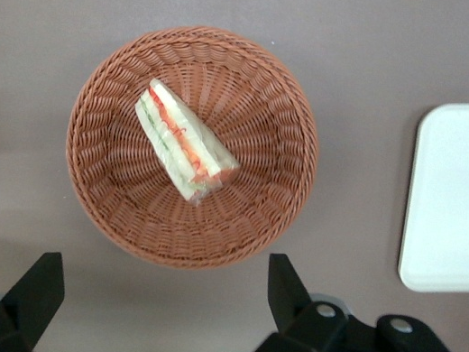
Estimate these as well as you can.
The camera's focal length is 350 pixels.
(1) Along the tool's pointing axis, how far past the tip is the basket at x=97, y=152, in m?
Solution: 0.28 m
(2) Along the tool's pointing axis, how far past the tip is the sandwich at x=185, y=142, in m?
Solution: 0.20 m
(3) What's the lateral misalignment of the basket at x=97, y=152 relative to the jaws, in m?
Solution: Left by 0.11 m
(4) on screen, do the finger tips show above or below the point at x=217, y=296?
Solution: Above
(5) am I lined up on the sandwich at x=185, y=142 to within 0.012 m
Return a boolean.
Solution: False
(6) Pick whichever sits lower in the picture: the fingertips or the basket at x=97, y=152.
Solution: The fingertips
